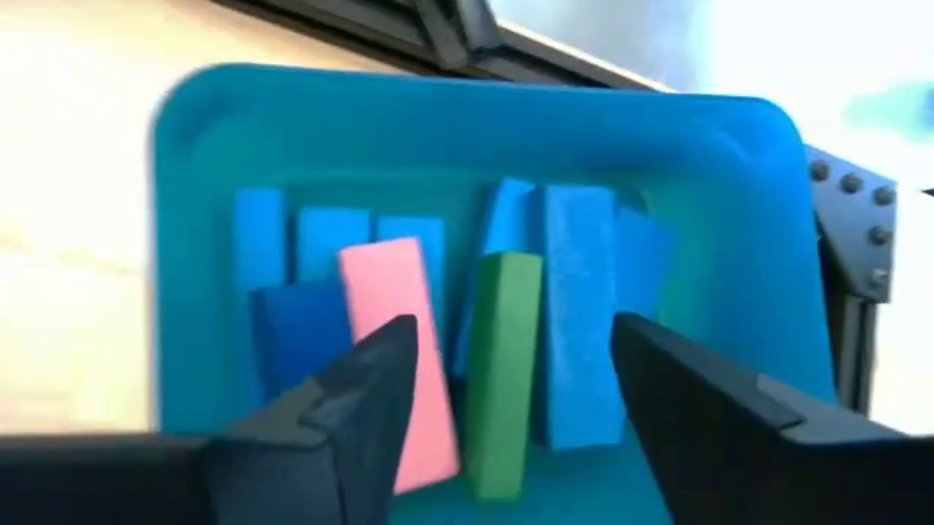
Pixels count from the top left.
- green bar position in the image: (504, 371)
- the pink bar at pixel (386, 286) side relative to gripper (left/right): left
